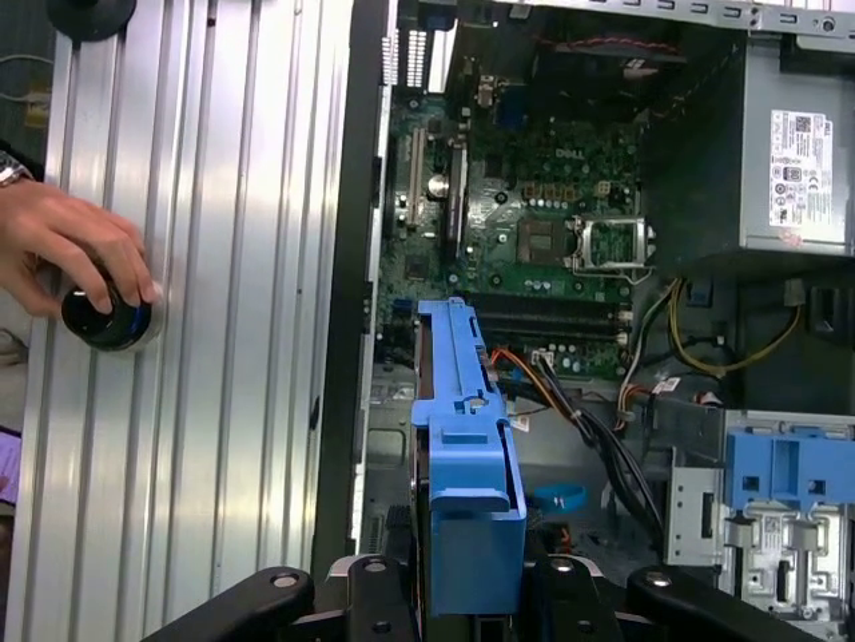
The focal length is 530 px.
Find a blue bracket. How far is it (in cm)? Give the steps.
Location: (799, 468)
Edge pixels: (790, 432), (790, 506)
Span in the image = 506 - 432 = 74 px
Physical span ≈ 4.6 cm
Depth = focal length × physical span / span in the image = 530 × 4.6 / 74 = 32.9 cm
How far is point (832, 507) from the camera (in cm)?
33.2
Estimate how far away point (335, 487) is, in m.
0.30
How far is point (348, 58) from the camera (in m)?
0.32
